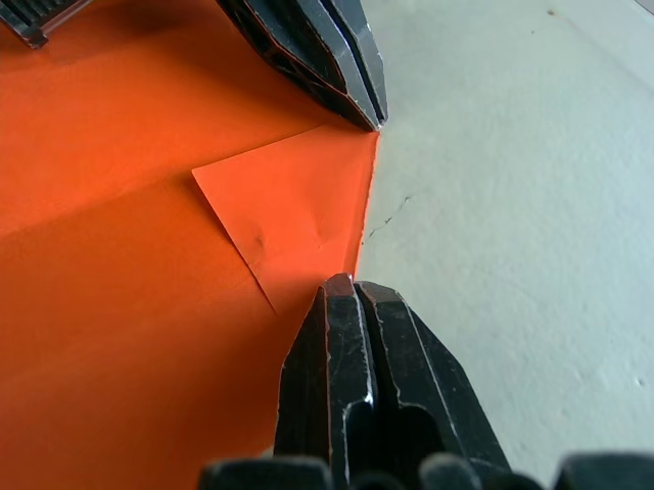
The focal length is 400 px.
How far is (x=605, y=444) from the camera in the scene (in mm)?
91

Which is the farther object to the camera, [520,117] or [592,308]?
[520,117]

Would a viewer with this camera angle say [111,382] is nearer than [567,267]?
Yes

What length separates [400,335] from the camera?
0.070 meters

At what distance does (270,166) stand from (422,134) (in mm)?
52

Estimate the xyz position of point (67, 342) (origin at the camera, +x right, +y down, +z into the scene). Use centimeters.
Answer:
(-6.1, 2.3, 9.2)

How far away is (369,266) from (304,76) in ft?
0.208

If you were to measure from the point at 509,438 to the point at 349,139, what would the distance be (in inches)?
3.62

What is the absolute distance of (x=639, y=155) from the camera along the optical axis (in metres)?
0.134

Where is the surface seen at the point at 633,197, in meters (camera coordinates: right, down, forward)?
(0.097, -0.014, 0.126)

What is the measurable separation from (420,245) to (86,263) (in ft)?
0.293

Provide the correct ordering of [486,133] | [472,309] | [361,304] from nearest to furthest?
[361,304], [472,309], [486,133]

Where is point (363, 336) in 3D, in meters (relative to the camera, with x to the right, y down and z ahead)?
(0.006, 0.016, 0.070)

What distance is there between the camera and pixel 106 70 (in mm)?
129

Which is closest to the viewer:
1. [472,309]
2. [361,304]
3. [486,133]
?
[361,304]

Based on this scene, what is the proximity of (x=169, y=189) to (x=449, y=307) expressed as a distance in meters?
0.083

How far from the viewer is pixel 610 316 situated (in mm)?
106

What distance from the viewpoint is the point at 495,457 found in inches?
2.13

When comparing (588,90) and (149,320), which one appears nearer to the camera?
(149,320)

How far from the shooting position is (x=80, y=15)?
13.6cm

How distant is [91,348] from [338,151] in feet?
0.278

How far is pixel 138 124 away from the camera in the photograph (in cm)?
12.2

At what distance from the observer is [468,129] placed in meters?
0.134
